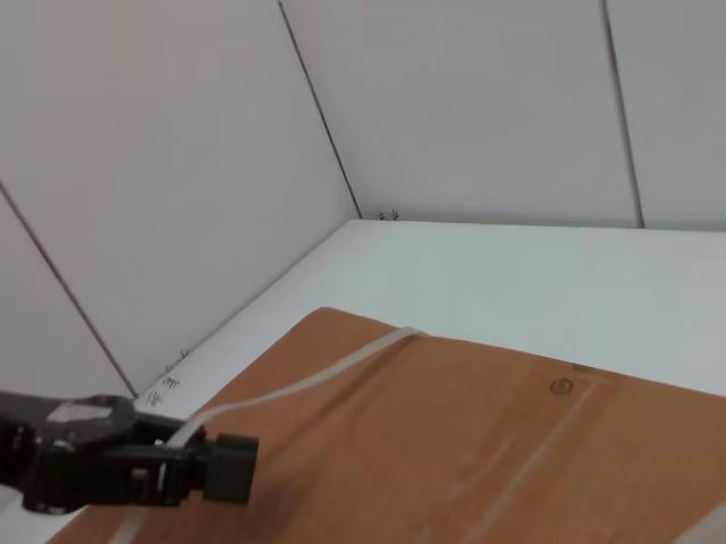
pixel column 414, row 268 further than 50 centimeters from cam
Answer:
Yes.
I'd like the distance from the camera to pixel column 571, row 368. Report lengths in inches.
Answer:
Pixel column 571, row 368 sits about 22.1 inches away.
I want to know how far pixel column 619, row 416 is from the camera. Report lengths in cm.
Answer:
Pixel column 619, row 416 sits about 49.5 centimeters away.
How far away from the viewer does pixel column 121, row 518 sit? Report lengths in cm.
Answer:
Pixel column 121, row 518 sits about 60.9 centimeters away.
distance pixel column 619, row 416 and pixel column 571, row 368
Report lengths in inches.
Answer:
roughly 2.8 inches
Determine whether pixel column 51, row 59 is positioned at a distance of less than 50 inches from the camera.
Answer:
Yes.
